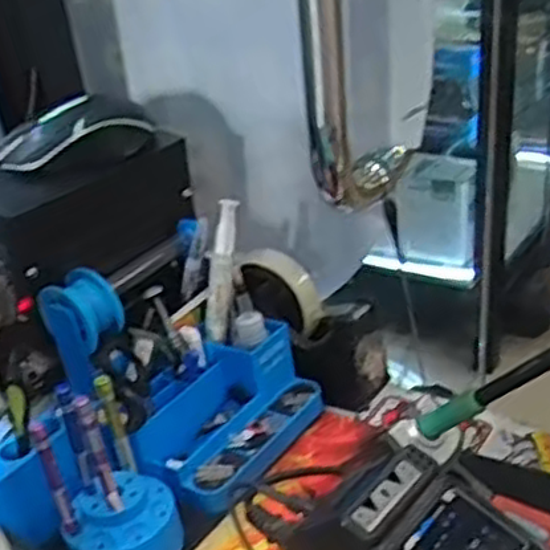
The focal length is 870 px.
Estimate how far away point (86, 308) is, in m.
0.589
